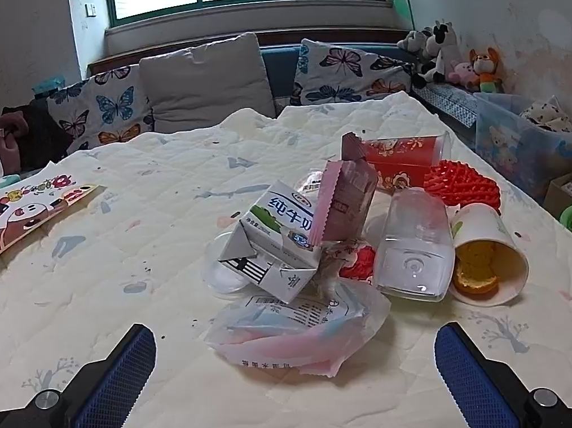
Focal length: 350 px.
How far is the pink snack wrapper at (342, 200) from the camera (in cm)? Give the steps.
True size: about 7.2 cm
Edge pixels: (329, 240), (361, 143)
Size in pixels = sqrt((361 - 329)^2 + (240 - 143)^2) = 102 px
Distance = focal length * true size / size in pixels = 350 * 7.2 / 102 = 24.7 cm
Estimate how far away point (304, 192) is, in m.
0.397
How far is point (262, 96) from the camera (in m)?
1.589
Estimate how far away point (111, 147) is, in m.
0.641
